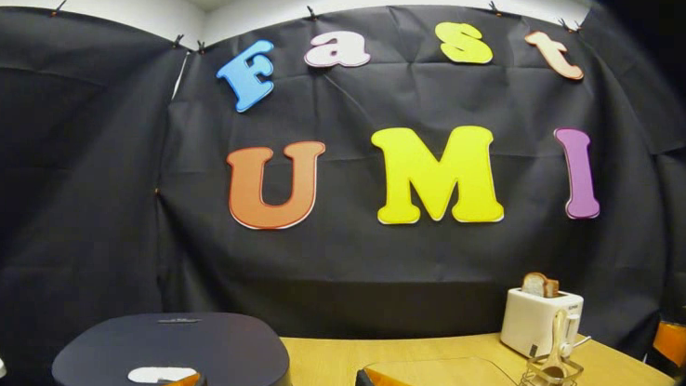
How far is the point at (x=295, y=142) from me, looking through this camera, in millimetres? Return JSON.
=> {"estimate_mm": 793}
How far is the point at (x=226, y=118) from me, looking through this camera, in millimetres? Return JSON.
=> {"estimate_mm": 879}
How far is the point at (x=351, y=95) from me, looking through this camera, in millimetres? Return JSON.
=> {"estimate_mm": 790}
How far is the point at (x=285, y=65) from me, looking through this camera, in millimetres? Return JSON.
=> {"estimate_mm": 882}
